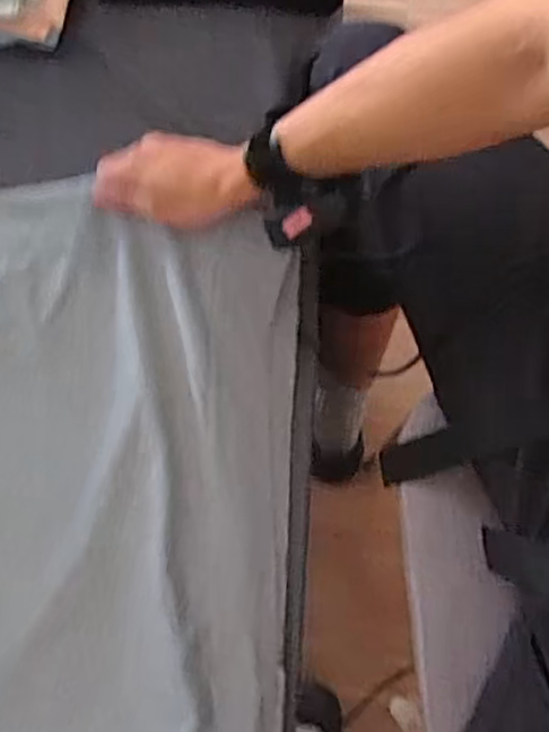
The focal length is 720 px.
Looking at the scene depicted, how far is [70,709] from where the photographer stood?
0.540 m

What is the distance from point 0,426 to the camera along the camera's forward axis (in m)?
0.599

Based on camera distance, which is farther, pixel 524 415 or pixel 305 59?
pixel 305 59

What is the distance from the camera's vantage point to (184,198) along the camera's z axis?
0.569 m

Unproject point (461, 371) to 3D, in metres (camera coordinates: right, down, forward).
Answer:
(0.147, 0.002, 0.578)

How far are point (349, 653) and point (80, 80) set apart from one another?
29.66 inches

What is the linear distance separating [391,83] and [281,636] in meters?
0.412

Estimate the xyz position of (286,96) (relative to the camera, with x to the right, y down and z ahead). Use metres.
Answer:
(0.011, -0.250, 0.651)

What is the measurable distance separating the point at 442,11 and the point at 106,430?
1040 mm

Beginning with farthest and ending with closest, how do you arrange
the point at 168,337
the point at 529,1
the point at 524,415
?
the point at 168,337 → the point at 524,415 → the point at 529,1

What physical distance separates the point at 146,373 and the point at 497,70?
0.346m

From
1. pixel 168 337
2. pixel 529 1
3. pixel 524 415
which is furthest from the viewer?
pixel 168 337

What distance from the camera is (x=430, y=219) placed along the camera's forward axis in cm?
57.5

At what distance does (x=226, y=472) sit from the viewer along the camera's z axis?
59.6cm

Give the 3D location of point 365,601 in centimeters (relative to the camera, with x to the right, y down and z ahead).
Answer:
(11.8, 30.5, 98.2)

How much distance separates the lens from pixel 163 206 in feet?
1.884

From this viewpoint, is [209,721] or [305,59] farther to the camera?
[305,59]

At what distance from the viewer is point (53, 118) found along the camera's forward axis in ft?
2.269

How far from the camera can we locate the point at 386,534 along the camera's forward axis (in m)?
1.006

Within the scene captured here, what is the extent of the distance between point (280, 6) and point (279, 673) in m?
0.626

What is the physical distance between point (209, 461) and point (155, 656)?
0.484ft

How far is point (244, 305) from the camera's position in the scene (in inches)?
23.52
